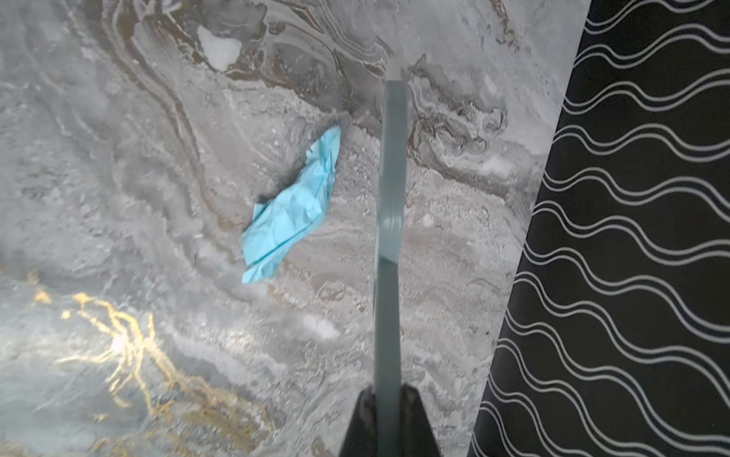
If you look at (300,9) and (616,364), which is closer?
(300,9)

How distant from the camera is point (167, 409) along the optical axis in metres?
0.220

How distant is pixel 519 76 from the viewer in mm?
274

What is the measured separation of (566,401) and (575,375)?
2.7 centimetres

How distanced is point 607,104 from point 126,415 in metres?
0.466

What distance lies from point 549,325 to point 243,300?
1.034 ft

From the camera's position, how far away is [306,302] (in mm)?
242

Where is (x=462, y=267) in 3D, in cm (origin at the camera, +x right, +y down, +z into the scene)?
(8.9, 3.3, 29.9)

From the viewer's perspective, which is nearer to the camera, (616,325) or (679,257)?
(679,257)

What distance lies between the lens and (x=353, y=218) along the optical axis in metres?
0.241

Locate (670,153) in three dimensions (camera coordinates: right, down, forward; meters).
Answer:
(0.267, -0.061, 0.272)

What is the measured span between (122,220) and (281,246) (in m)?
0.084

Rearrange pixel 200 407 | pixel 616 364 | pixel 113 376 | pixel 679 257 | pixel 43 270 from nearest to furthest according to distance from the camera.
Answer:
pixel 43 270, pixel 113 376, pixel 200 407, pixel 679 257, pixel 616 364

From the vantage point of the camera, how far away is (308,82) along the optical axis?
0.677 feet

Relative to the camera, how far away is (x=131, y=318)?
0.199m

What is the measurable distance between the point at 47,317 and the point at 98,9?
145 mm

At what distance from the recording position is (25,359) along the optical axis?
184 mm

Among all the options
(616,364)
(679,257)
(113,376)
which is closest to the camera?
(113,376)

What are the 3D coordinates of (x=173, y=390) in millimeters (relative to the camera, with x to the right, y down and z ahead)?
(-118, 93, 218)

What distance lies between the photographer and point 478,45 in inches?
9.84

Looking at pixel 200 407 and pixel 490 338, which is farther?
pixel 490 338

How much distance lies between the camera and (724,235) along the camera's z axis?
23.5cm

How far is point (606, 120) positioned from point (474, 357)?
0.265 metres
